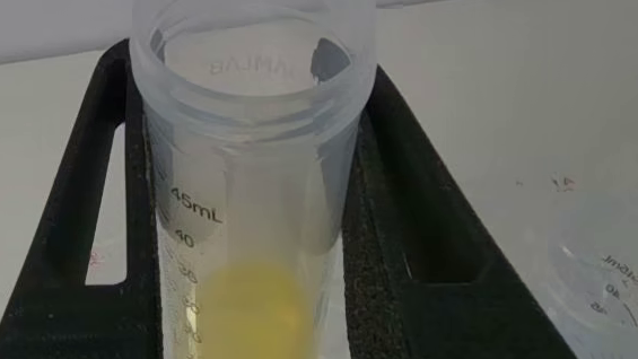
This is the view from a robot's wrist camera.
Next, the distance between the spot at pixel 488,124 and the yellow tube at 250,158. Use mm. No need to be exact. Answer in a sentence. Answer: That's roughly 282 mm.
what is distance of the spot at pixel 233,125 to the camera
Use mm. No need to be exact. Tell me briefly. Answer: Maybe 94 mm.
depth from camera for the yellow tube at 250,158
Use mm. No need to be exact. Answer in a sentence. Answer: The depth is 98 mm.
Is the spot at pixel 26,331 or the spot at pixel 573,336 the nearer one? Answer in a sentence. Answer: The nearer one is the spot at pixel 26,331.
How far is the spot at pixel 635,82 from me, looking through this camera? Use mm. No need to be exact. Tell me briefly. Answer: Roughly 392 mm.
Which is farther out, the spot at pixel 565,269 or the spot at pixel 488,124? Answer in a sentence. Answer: The farther one is the spot at pixel 488,124.
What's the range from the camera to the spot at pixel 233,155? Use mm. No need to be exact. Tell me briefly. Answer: About 97 mm.
